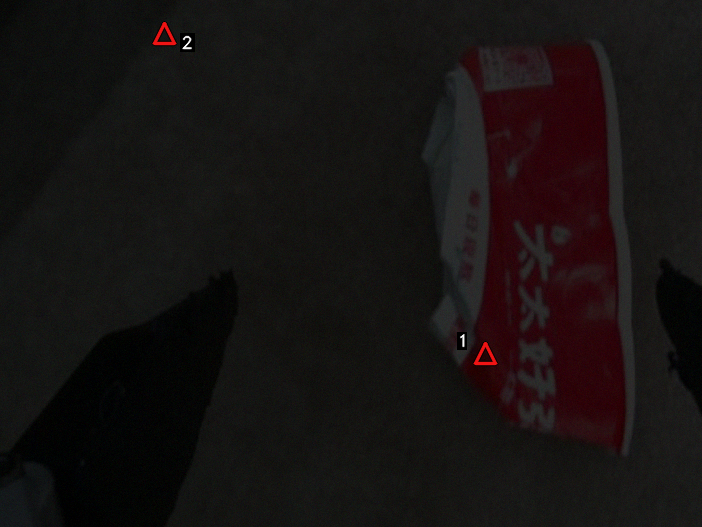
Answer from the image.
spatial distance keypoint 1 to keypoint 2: 0.287 m
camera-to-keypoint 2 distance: 0.382 m
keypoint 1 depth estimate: 0.228 m
